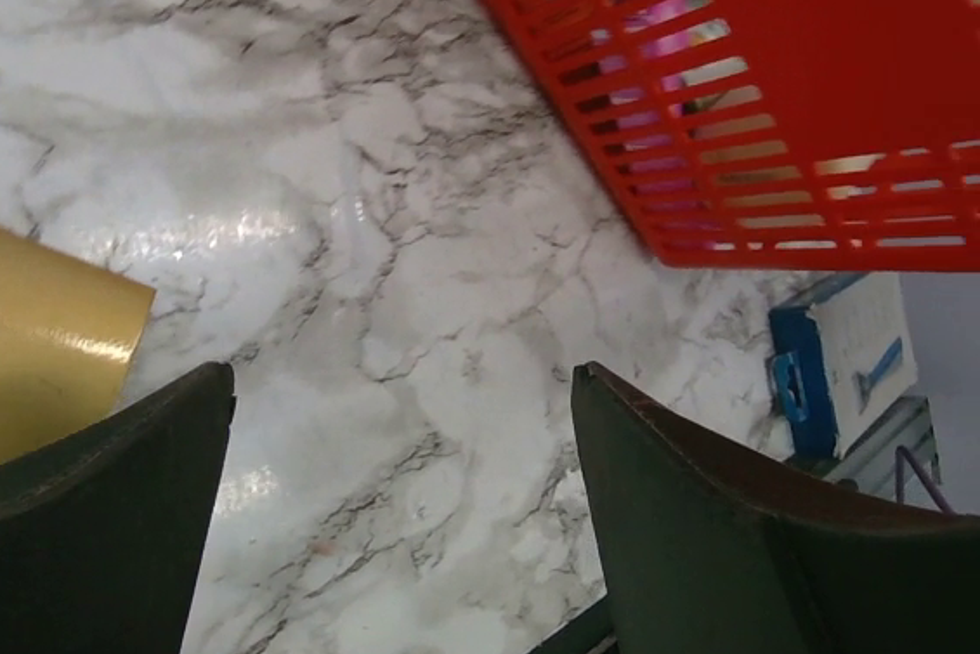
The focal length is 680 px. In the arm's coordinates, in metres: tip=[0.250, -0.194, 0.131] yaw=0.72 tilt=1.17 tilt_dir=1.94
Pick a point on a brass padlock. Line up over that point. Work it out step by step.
Brass padlock: at (26, 363)
Where the gripper would land: (205, 390)
Error right in the picture ~ -0.059 m
Error up in the picture ~ 0.006 m
Picture right, in the arm's axes = (cos(yaw), sin(yaw)) = (cos(0.72), sin(0.72)) = (0.752, 0.659)
Picture up, in the arm's axes = (-sin(yaw), cos(yaw)) = (-0.659, 0.752)
Move = error right * picture right + error up * picture up = -0.059 * (0.752, 0.659) + 0.006 * (-0.659, 0.752) = (-0.048, -0.034) m
New position = tip + move = (0.250, -0.194) + (-0.048, -0.034) = (0.202, -0.228) m
Distance to move = sqrt((-0.048)**2 + (-0.034)**2) = 0.059 m
Lined up before the move (within 0.02 m)? 0.059 >= 0.02, so no
